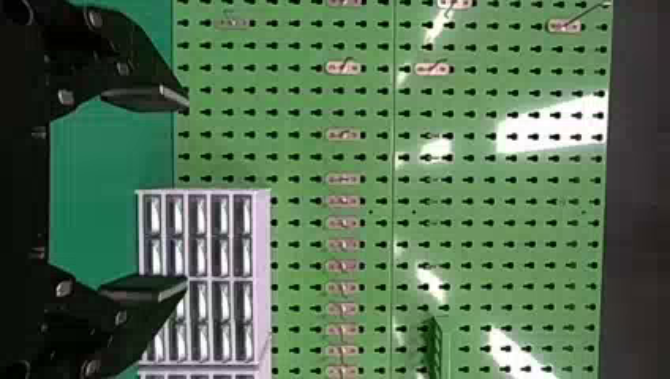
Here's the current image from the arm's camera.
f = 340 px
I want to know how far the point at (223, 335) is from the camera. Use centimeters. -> About 62.7 cm
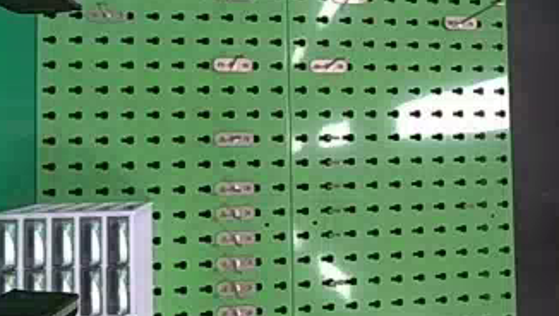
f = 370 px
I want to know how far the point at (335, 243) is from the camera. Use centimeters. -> About 77.7 cm
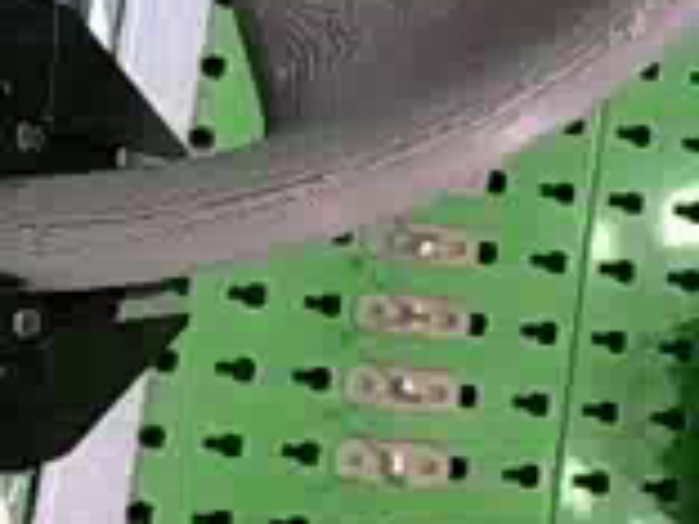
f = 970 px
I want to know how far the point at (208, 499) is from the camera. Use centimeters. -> About 67.7 cm
